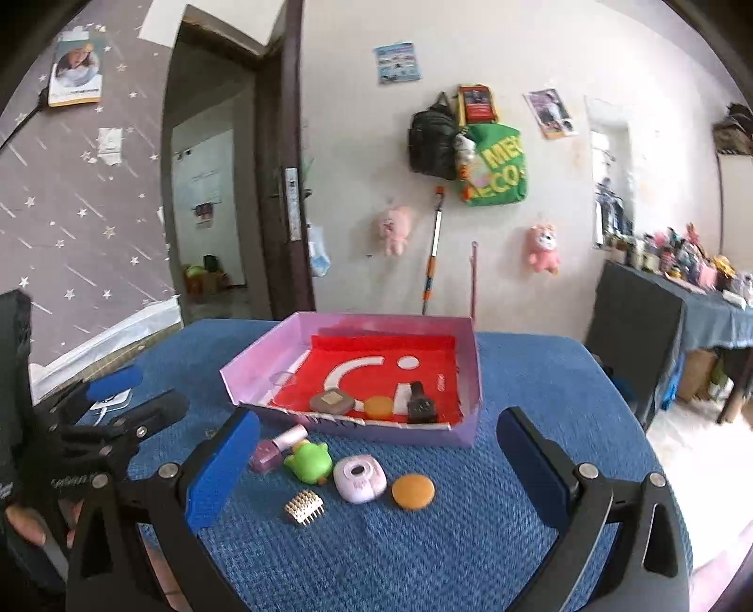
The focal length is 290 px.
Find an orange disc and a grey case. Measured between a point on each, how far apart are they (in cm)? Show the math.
Orange disc: at (379, 407), depth ≈ 34.0 cm
Grey case: at (331, 401), depth ≈ 34.9 cm
Offset in the image plane ≈ 6.0 cm
Depth offset = 34.9 − 34.0 = 0.9 cm
Distance = √(offset in the image plane² + depth offset²) = √(6.0² + 0.9²) = 6.1 cm
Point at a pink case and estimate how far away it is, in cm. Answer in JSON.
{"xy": [360, 480], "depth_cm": 23.2}
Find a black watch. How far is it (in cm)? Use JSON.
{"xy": [420, 406], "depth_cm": 32.9}
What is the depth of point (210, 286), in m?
3.953
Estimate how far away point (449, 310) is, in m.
1.495
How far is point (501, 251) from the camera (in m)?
1.311
